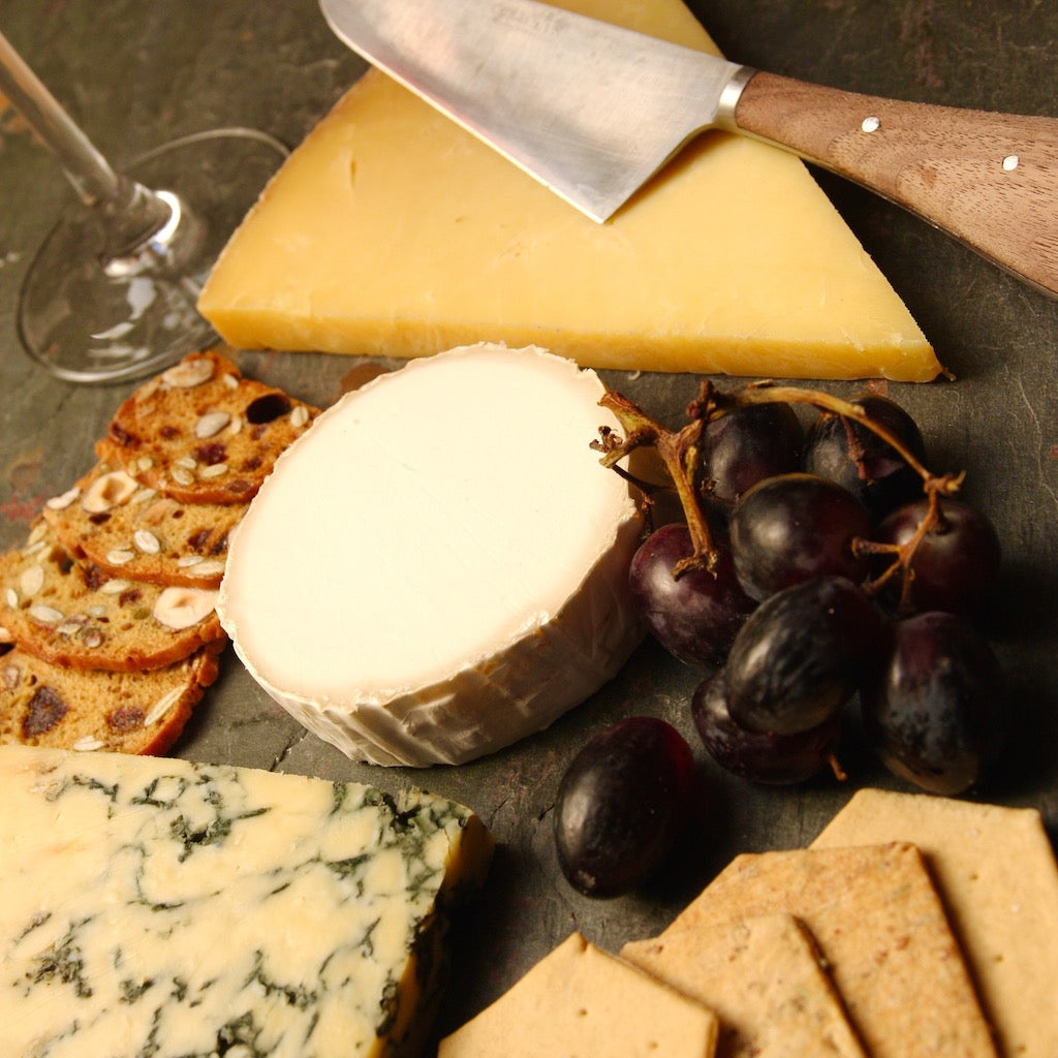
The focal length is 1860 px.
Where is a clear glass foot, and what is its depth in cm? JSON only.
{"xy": [141, 272], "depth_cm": 42.2}
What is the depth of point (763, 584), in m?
0.27
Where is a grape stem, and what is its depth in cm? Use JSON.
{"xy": [688, 465], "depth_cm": 27.3}
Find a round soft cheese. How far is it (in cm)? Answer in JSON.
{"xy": [440, 561], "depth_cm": 30.3}
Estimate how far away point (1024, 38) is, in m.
0.36
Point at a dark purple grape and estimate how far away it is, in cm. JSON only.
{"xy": [936, 704], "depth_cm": 25.4}
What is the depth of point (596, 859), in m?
0.27
